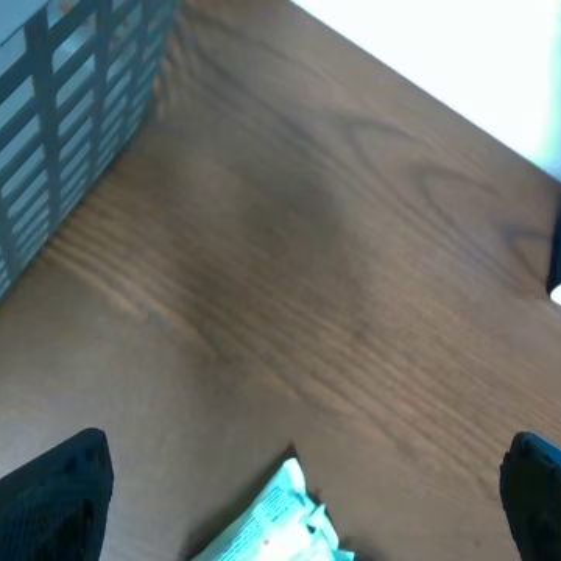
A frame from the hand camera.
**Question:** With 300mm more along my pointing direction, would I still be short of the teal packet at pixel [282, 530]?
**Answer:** No

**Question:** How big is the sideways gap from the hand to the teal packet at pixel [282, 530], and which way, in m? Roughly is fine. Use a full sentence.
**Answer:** Taken left-right from the claw, the teal packet at pixel [282, 530] is located 0.01m to the left.

